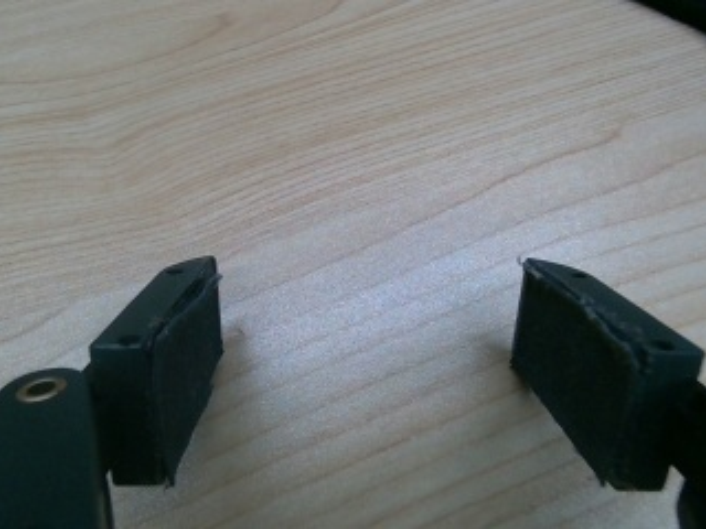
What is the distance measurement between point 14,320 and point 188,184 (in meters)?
0.053

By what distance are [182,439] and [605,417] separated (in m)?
0.062

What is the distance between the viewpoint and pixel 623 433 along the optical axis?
0.215 ft

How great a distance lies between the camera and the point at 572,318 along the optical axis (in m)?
0.074

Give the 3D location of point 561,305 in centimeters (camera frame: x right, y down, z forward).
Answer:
(3.2, 0.6, 7.6)

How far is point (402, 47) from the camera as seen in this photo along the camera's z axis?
0.160m

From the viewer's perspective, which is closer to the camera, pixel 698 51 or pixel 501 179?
pixel 501 179

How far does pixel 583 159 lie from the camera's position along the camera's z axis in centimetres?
13.8

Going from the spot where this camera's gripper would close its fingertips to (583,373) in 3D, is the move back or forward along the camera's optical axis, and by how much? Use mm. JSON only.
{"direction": "back", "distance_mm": 40}

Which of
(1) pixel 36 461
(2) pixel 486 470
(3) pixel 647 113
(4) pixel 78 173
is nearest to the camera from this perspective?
(1) pixel 36 461

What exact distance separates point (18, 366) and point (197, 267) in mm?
52

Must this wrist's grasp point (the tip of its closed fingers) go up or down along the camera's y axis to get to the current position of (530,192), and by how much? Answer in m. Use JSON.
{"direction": "up", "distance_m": 0.027}

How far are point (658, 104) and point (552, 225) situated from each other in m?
0.062

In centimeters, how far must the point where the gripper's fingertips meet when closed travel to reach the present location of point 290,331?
1.9

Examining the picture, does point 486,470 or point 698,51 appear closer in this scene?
point 486,470

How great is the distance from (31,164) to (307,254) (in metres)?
0.083

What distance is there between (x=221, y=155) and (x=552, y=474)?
0.364 feet

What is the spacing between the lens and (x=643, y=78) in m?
0.157

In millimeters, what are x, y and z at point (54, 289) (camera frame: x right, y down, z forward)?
(-71, 6, 109)

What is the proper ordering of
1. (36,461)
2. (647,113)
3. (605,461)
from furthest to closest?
(647,113), (605,461), (36,461)

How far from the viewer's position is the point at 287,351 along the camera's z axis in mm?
105

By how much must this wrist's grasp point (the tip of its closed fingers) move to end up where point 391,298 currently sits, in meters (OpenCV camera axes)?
(0.007, 0.000, -0.001)

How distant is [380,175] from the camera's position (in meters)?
0.132

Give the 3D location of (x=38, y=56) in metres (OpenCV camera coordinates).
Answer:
(-0.103, -0.069, 0.150)

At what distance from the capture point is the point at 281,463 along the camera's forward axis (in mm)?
94

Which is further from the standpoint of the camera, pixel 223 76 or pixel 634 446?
pixel 223 76

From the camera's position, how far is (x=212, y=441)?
3.74 inches
